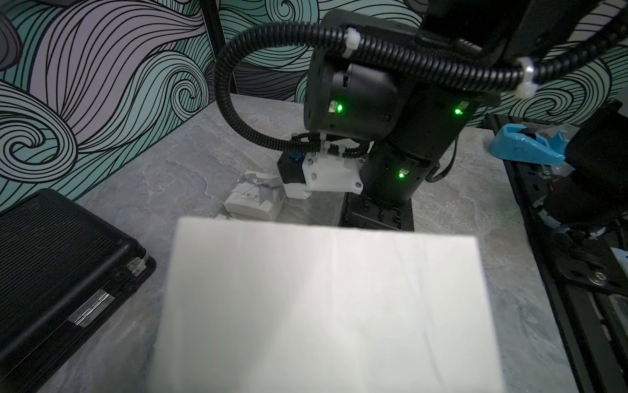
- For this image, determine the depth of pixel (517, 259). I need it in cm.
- roughly 28.7 centimetres
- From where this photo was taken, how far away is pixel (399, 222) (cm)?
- roughly 20.5 centimetres
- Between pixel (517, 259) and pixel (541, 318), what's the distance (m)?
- roughly 0.070 metres
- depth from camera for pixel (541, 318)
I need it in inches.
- roughly 9.5 inches
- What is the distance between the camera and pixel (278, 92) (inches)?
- roughly 25.4 inches
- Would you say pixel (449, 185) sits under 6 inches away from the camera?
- no
